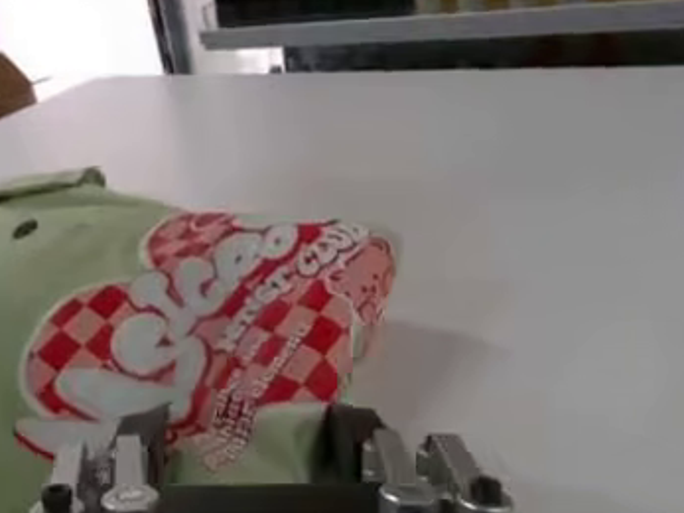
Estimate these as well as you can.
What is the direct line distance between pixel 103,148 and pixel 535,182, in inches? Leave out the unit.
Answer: 14.3
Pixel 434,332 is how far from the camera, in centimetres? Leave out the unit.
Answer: 28.5
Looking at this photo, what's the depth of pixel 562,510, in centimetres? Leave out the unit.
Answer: 20.4
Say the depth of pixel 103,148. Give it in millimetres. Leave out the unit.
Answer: 560
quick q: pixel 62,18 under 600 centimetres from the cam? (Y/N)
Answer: Y
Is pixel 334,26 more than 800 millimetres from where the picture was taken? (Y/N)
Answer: Y
